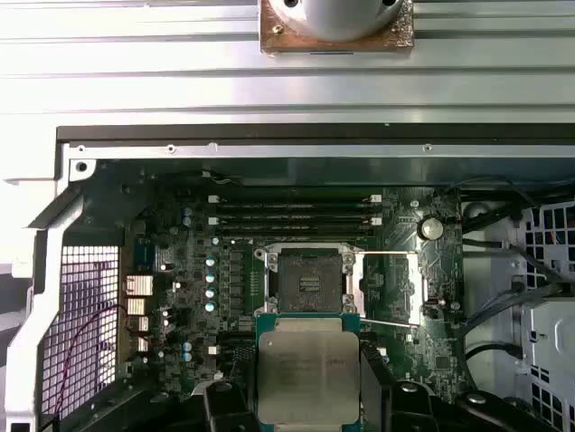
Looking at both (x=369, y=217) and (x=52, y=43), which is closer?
(x=369, y=217)

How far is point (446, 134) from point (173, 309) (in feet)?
0.890

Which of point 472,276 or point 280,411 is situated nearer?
point 280,411

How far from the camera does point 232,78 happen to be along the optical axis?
373 mm

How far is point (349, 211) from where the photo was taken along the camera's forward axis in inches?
13.19

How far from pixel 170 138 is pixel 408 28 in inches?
11.52

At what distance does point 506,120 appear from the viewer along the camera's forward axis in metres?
0.363

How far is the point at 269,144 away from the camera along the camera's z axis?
0.629ft

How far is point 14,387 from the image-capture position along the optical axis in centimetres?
18.9

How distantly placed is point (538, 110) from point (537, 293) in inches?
8.08

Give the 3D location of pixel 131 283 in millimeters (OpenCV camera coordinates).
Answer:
(-134, 58, 307)

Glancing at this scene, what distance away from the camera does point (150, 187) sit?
30.0 centimetres

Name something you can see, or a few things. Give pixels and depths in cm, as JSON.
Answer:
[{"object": "thin locking lever", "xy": [390, 321], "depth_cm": 32.9}]

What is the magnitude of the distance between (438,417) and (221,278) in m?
0.252

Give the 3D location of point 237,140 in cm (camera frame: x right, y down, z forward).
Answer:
(-2.7, -4.0, 19.2)

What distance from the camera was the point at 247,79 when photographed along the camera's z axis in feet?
1.223

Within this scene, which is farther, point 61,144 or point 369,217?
point 369,217

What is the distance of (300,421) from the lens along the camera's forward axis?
0.479ft
